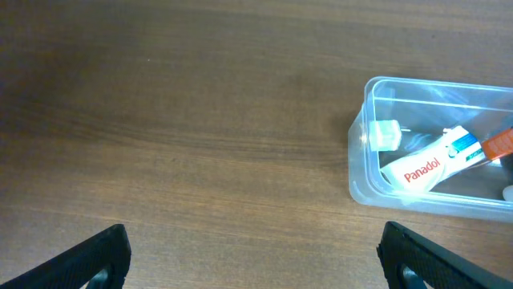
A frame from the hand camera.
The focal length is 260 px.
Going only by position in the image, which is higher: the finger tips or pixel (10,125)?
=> pixel (10,125)
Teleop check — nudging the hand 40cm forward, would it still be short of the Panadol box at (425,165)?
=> no
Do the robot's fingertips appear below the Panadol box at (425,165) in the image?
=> yes
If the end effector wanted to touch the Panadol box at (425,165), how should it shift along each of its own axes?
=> 8in to the right, then 3in down, then 8in forward
